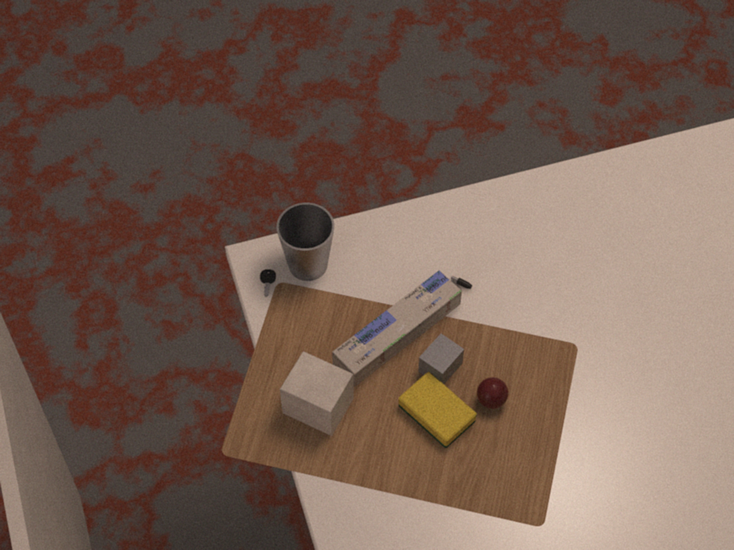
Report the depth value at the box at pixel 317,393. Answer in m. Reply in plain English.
The depth is 1.84 m.
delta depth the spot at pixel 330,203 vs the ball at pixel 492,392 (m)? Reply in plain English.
Close to 1.08 m.
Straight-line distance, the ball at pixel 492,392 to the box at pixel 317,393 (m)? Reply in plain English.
I get 0.24 m.
